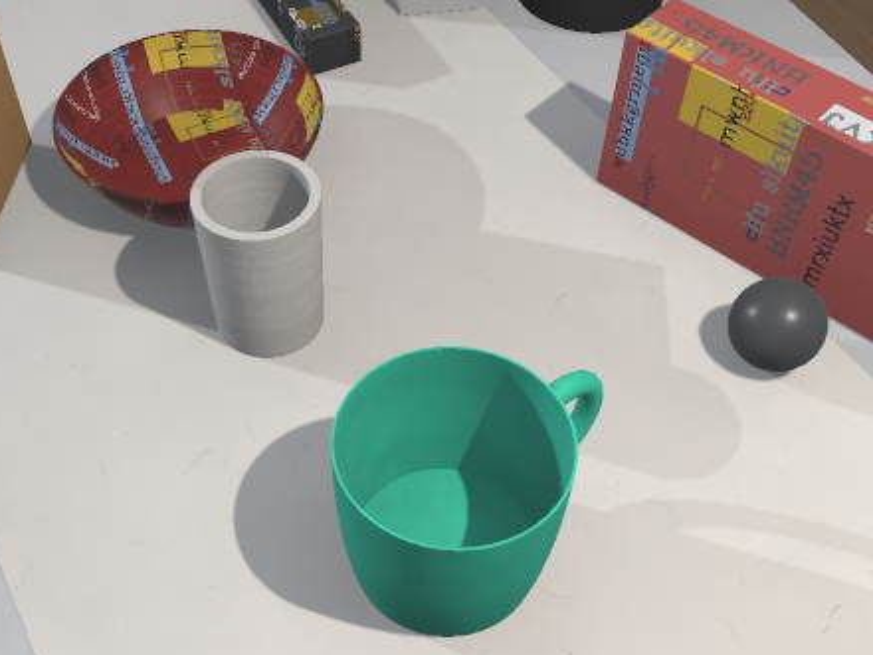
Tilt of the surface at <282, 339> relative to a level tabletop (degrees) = 88
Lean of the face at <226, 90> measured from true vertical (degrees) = 36
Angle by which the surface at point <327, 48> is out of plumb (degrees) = 0
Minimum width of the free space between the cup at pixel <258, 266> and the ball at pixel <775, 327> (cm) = 18.5
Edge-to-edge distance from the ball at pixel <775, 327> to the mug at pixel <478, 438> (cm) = 8.7
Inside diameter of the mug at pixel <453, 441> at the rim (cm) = 8.6
